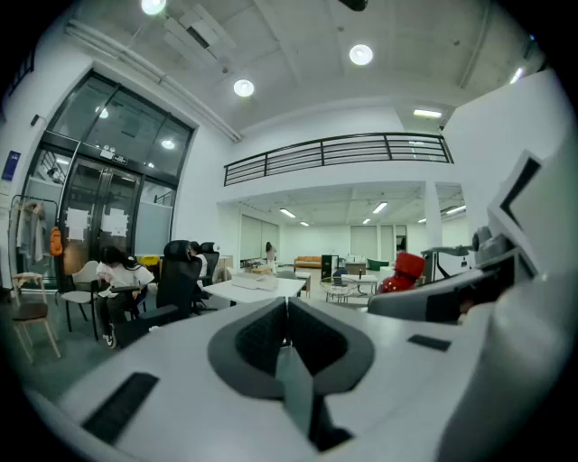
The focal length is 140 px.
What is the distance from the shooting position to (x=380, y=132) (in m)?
2.418

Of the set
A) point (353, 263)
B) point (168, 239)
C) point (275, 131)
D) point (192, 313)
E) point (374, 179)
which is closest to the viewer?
point (192, 313)

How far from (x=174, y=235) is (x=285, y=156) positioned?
3331 mm

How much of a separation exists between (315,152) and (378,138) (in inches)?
60.32

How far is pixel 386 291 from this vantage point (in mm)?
119

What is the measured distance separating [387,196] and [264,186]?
3.531m

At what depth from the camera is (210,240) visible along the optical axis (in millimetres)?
3541

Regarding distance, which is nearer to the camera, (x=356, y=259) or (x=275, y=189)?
(x=275, y=189)

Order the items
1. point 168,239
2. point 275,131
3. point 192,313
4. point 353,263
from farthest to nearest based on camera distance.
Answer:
point 353,263 → point 275,131 → point 168,239 → point 192,313

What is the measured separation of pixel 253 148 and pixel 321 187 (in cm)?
259.0

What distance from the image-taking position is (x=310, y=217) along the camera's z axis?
19.739ft

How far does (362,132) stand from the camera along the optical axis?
2.579m

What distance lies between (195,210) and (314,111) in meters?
4.230

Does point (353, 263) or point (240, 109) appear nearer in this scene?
point (240, 109)

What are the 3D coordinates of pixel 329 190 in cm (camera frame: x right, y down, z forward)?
(109.9, -108.5, 345.1)

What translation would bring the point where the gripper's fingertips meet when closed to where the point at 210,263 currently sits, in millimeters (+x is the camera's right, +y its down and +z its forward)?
(-1148, 415, 1733)

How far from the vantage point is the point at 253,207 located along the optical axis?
5.243m

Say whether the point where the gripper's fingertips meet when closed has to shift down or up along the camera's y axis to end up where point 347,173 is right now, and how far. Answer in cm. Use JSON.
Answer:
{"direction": "up", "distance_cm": 120.8}

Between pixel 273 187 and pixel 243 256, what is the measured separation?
3069 millimetres

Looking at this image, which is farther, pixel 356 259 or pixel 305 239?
pixel 305 239

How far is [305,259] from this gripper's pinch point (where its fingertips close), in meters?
6.683

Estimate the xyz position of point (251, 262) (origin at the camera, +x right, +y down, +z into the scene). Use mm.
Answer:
(-1395, 1181, 5090)

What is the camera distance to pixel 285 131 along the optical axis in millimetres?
3341

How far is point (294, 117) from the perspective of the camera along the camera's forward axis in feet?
10.771

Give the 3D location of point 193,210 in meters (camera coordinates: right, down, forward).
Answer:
(-2.409, -0.538, 3.077)

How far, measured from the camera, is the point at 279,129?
343.2 cm

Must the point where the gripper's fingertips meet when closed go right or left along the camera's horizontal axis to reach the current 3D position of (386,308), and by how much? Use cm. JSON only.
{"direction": "right", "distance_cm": 8.0}
